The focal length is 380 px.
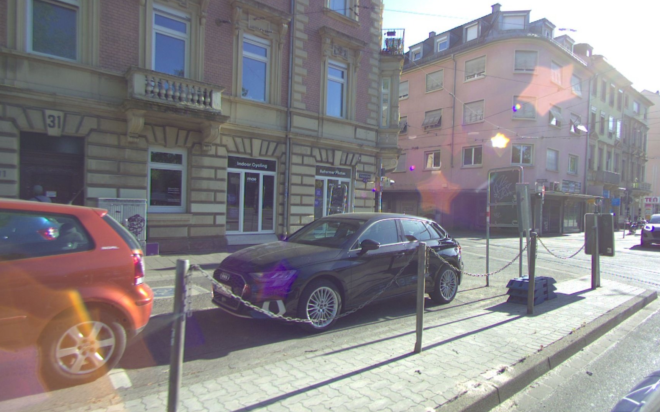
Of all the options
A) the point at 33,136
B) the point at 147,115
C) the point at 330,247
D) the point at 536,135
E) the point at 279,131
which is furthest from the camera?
the point at 536,135

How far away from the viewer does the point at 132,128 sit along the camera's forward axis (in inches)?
396

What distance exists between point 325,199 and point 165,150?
5.99m

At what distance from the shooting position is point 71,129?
956 cm

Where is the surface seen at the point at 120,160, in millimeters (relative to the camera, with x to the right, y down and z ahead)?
(-5687, -1201, 10352)

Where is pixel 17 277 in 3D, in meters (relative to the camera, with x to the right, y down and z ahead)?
(-2.36, 0.52, 2.87)

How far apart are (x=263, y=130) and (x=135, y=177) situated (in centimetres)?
423

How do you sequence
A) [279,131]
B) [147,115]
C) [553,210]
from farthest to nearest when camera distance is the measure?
[553,210], [279,131], [147,115]

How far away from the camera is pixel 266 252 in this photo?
16.0 ft

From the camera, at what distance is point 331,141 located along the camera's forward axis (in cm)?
1439

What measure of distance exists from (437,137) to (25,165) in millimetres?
26623

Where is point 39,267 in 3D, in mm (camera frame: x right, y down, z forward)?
(-2279, 466, 2981)

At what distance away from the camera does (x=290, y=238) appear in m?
5.93

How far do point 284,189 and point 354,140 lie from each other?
3.70 meters

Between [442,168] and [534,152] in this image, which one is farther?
[442,168]

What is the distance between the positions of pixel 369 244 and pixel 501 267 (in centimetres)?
635

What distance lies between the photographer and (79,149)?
9952 mm

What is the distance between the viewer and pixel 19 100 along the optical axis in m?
8.96

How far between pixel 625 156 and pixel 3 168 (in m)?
47.3

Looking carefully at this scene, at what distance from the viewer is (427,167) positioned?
101 feet

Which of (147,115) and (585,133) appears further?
(585,133)

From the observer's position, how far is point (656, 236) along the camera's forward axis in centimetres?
1691

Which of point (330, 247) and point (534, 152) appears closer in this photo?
point (330, 247)
